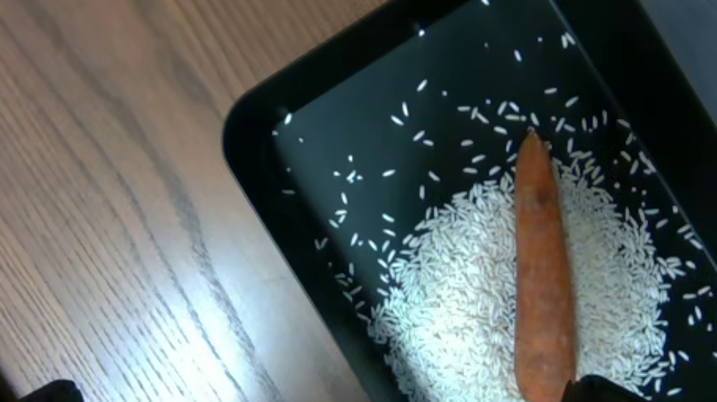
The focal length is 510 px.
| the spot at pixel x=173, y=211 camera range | 267 mm |
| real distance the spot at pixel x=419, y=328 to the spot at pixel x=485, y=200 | 73 mm |
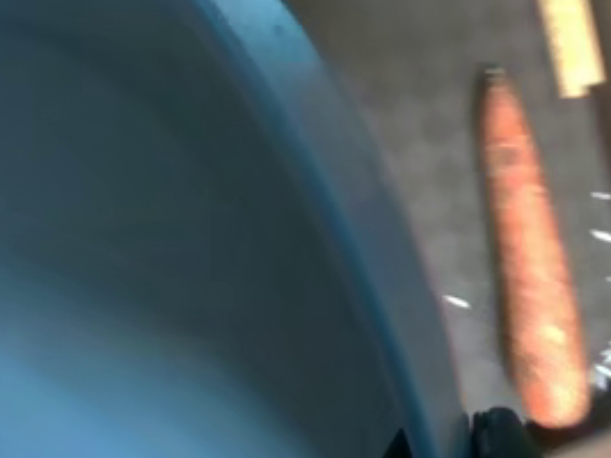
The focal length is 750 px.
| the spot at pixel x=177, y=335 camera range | 137 mm |
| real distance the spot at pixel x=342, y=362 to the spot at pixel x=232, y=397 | 27 mm |
